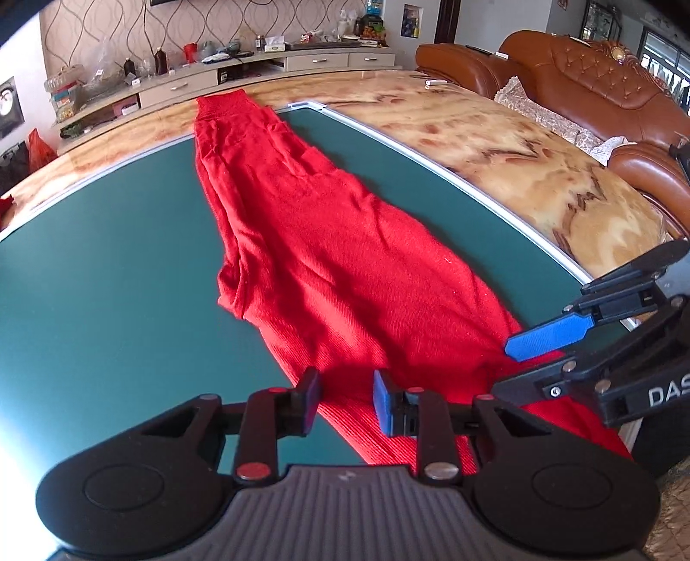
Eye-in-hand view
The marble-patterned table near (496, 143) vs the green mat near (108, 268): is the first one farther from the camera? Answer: yes
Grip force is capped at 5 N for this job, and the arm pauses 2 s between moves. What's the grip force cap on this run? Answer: 5 N
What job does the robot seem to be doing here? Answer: It looks like it's handling a red garment, probably to fold it.
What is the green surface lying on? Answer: It's on a brown and cream marble-patterned table.
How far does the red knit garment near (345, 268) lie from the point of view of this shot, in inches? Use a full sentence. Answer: In camera coordinates, the red knit garment near (345, 268) has a depth of 8.7 inches.
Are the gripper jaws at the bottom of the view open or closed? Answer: The jaws at the bottom are open, with a gap between the tips.
